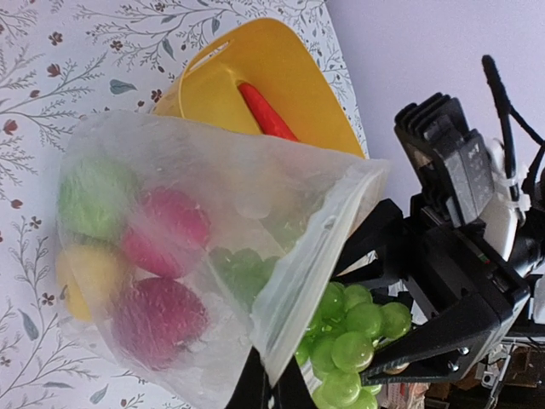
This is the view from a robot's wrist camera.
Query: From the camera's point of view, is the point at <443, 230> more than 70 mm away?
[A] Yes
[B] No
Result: [A]
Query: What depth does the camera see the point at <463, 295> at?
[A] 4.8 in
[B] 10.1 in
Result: [A]
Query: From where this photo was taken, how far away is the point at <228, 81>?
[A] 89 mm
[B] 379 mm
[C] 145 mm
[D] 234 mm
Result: [B]
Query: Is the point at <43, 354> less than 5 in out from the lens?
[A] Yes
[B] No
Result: [B]
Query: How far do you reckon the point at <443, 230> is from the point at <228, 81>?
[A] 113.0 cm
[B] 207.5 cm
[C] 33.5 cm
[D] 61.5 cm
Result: [C]
